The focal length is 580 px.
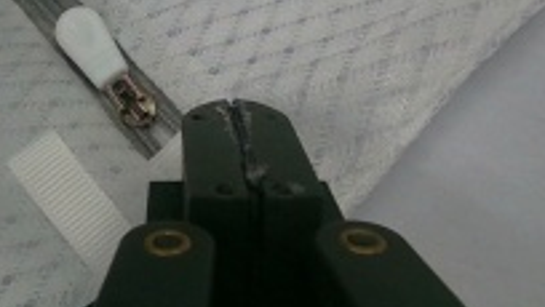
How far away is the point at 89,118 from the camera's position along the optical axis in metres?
0.120

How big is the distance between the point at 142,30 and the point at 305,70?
3.8 cm

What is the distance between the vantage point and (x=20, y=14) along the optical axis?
13.1 centimetres

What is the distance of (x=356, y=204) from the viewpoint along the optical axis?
0.111 metres

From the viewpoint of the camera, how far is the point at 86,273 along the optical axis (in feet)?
0.325

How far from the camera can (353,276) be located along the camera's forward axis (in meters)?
0.064

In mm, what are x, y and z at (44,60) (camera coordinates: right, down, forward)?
(-52, -21, 126)

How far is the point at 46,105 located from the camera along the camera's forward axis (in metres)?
0.122

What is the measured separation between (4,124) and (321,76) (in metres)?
0.069

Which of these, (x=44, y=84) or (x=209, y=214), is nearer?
(x=209, y=214)

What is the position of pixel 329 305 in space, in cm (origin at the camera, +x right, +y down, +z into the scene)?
(0.6, 1.6, 6.5)

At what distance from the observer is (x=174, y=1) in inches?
5.06

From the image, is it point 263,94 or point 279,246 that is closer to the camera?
point 279,246

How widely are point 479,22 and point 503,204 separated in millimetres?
37

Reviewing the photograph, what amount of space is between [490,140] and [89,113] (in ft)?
0.262

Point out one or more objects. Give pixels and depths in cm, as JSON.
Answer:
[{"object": "metal slider", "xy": [134, 100], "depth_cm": 11.9}, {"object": "white ribbed tag", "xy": [68, 185], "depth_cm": 11.5}]

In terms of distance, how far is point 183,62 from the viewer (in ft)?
0.405
